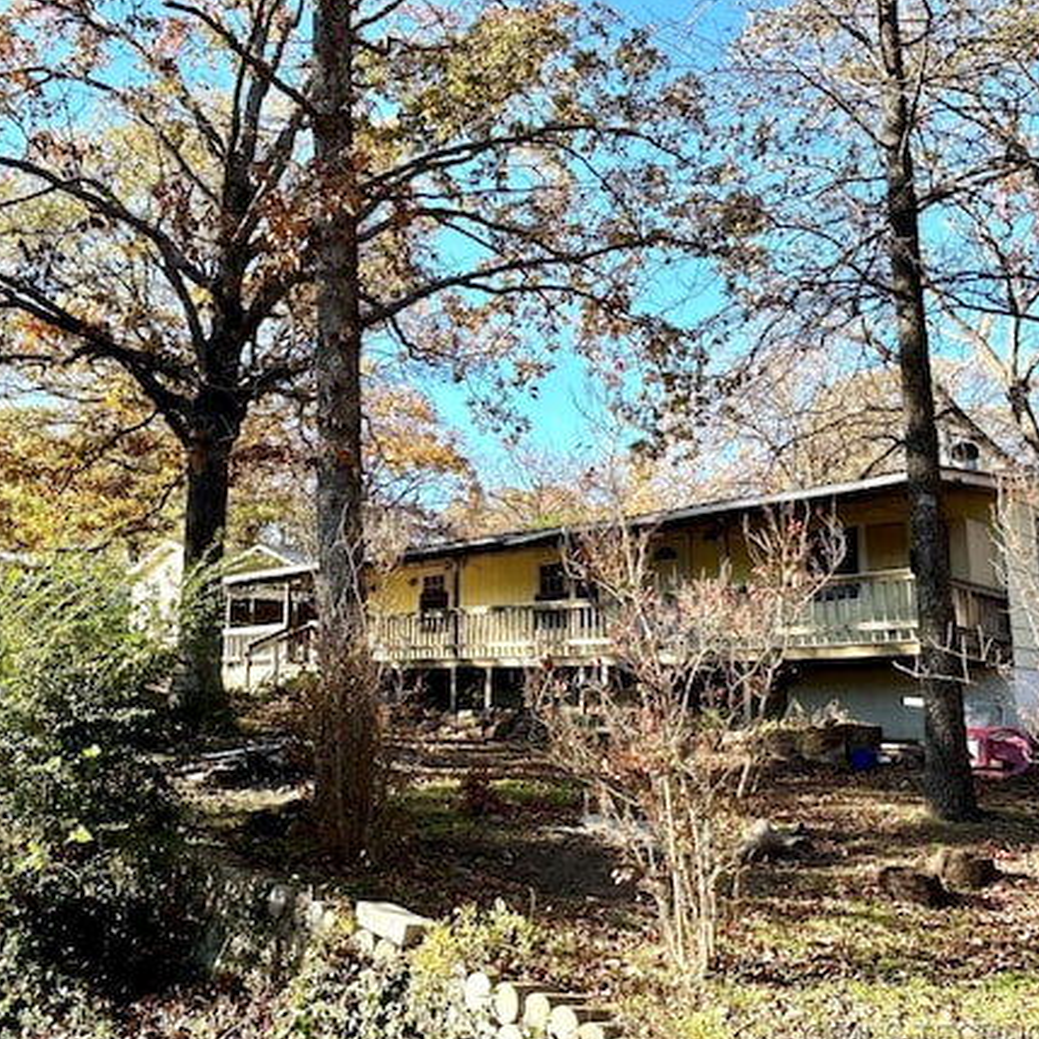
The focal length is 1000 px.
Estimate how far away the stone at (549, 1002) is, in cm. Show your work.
Edges: (527, 1027), (574, 994)
Real size ≈ 24.6 cm
Size in pixels = √((574 - 527)² + (1027 - 994)²) = 57 px
Distance = focal length × real size / size in pixels = 1000 × 24.6 / 57 = 431.6 cm
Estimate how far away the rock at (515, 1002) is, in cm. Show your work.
Edges: (494, 991), (545, 991)
Real size ≈ 22.5 cm
Size in pixels = 545 - 494 = 51 px
Distance = focal length × real size / size in pixels = 1000 × 22.5 / 51 = 441.2 cm
